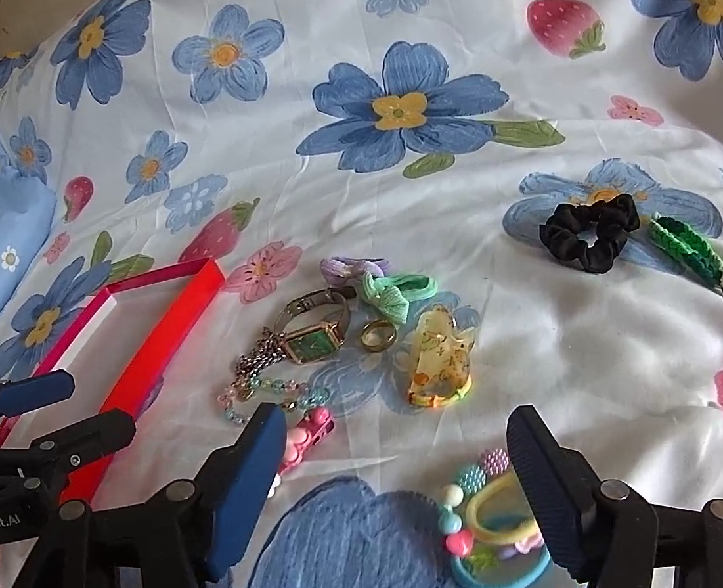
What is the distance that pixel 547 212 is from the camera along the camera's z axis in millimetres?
285

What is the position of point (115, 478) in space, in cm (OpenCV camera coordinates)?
(-16.9, 12.2, 21.6)

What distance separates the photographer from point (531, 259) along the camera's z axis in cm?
25.2

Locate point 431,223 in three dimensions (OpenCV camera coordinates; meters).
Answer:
(0.055, -0.056, 0.314)

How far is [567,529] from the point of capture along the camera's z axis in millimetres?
63

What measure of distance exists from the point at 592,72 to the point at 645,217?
0.327 meters

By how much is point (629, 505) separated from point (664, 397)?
132mm

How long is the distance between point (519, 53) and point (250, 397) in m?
0.548

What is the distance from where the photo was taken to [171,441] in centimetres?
23.0

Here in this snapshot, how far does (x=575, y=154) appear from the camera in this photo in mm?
346

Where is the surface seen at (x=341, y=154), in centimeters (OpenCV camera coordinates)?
(-2.6, -17.4, 48.4)

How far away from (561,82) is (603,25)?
0.128m

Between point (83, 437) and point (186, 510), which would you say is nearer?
point (186, 510)

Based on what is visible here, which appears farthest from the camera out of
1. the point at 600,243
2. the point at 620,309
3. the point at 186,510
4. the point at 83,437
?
the point at 600,243

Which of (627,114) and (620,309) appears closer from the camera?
(620,309)

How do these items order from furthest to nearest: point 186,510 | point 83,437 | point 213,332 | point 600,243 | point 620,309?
point 213,332 → point 600,243 → point 620,309 → point 83,437 → point 186,510

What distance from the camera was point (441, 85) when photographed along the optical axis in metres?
0.507

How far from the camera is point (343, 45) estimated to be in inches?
20.12

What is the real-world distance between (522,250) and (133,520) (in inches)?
10.36

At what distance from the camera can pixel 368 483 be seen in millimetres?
174

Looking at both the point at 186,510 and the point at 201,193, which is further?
the point at 201,193

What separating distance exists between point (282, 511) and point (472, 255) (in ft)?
0.667

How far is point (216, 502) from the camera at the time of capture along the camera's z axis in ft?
0.230
